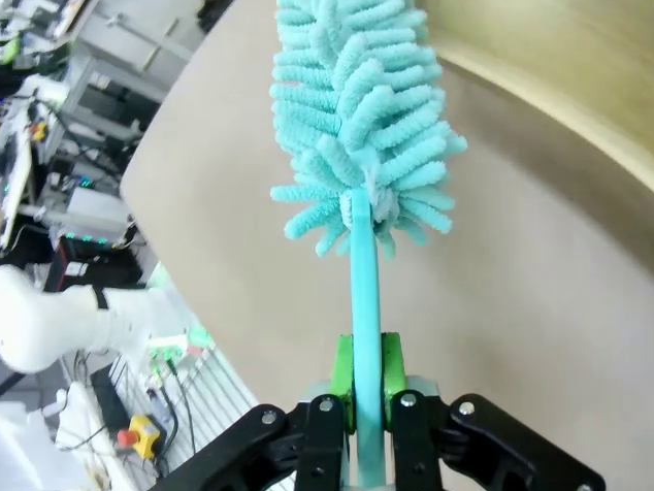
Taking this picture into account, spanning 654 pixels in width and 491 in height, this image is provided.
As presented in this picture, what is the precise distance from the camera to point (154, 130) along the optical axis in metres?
0.589

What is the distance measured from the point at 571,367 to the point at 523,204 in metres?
0.148

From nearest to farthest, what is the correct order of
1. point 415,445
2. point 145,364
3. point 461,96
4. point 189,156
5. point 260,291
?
1. point 415,445
2. point 461,96
3. point 260,291
4. point 189,156
5. point 145,364

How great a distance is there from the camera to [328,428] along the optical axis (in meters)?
0.092

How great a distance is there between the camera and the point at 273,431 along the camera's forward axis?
3.64 inches

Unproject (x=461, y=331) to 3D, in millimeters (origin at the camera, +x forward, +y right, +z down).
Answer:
(310, 119, 75)

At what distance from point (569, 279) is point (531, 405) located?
0.369ft

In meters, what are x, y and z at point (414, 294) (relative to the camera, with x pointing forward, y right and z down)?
(0.337, 0.080, 0.045)

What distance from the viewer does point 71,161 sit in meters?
1.491

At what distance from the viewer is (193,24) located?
6.114ft

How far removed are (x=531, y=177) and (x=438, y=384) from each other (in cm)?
20.3

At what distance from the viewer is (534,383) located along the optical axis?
0.887 ft

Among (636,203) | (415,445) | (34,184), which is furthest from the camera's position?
(34,184)

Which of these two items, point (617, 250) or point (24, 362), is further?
point (24, 362)

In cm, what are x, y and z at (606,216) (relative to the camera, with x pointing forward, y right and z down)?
(26.0, 24.0, -2.7)

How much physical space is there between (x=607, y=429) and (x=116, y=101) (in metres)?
2.284

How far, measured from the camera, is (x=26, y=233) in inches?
61.31

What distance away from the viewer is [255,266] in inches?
17.07

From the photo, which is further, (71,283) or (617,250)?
(71,283)

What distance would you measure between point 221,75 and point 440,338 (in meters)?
0.474

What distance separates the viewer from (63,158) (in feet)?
4.776

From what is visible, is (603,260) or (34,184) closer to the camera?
(603,260)

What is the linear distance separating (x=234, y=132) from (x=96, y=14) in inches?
88.70
